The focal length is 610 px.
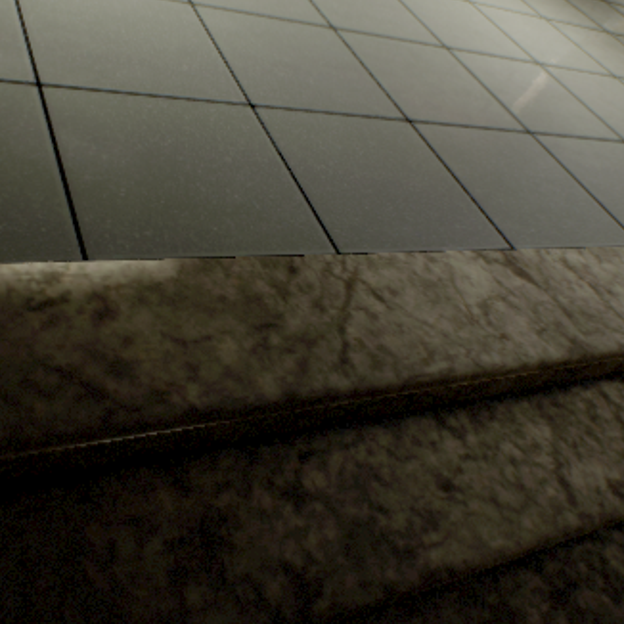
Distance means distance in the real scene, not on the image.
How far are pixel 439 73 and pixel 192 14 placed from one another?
0.86 m

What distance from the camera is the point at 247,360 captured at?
949 millimetres

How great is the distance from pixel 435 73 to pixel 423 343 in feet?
4.13

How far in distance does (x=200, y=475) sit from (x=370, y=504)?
31 centimetres

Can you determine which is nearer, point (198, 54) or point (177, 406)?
point (177, 406)

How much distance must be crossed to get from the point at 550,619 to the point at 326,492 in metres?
0.59

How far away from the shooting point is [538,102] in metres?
2.26

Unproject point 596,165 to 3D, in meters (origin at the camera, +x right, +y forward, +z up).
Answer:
(0.88, 2.06, 0.46)

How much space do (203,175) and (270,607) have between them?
0.78m

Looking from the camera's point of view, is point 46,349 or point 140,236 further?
point 140,236

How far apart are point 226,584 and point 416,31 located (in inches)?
80.2

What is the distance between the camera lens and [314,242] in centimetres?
122

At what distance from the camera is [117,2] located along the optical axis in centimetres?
154

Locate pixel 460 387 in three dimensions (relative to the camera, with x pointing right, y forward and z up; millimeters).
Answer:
(284, 1275, -148)

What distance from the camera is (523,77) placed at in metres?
2.38

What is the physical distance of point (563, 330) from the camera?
1.37 meters

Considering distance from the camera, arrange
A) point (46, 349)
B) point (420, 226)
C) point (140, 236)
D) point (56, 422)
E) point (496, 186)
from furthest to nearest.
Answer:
point (496, 186) → point (420, 226) → point (140, 236) → point (46, 349) → point (56, 422)

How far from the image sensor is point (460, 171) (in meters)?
1.67

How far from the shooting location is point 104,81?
128 centimetres

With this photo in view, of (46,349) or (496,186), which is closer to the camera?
(46,349)

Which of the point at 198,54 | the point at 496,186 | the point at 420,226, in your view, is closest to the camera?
the point at 420,226

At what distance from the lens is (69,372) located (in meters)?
0.80

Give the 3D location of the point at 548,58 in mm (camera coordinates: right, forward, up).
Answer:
(956, 2663, 1053)
